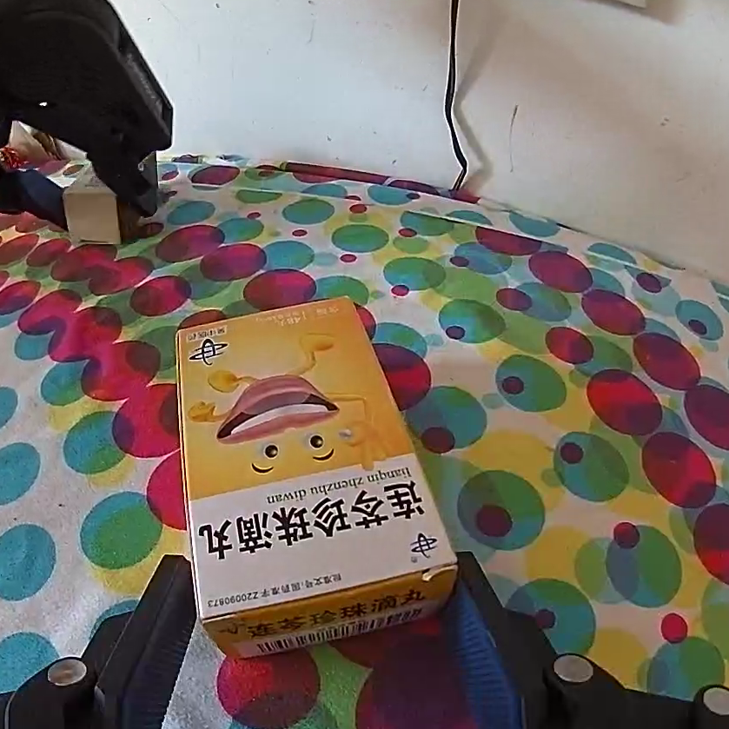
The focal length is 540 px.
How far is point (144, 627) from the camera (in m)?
0.09
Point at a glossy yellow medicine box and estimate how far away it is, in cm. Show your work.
Pixel: (307, 467)
Edges: (186, 498), (415, 453)
Apparent size = sqrt((415 - 186)^2 + (498 - 453)^2) = 233 px
True size: about 4.9 cm
Distance from the camera = focal length * true size / apparent size = 540 * 4.9 / 233 = 11.4 cm
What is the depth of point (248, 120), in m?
0.26
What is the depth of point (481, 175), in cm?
23.0
